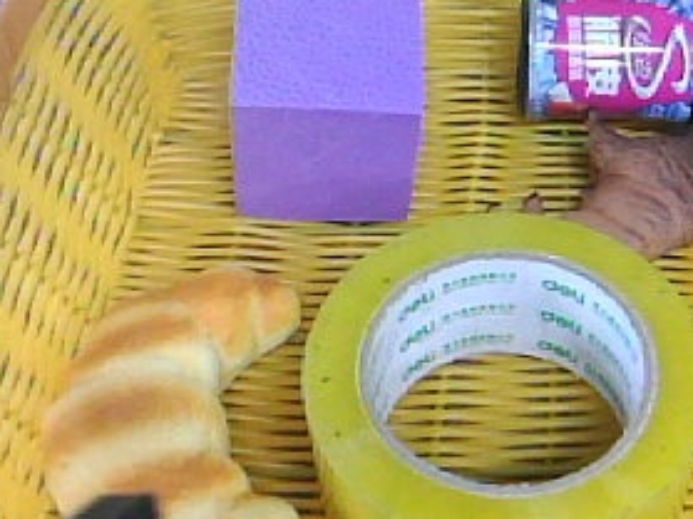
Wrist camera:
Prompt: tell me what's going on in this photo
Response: a yellow woven basket holds a purple block, a croissant, a roll of tape, a colorful can and a brown wrinkly object.

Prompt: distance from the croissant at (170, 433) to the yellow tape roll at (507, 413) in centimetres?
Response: 10.8

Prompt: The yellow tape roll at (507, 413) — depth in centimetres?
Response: 38.1

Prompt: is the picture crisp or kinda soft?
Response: it's a bit soft and grainy, but everything is bright enough to make out.

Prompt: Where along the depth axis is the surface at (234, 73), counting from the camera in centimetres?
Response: 39.0

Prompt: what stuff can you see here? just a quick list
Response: purple block, croissant, tape roll, can, brown wrinkly thing, woven basket

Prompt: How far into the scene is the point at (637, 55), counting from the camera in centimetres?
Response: 42.4

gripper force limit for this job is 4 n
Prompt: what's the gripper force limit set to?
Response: the gripper force limit is 4 n.

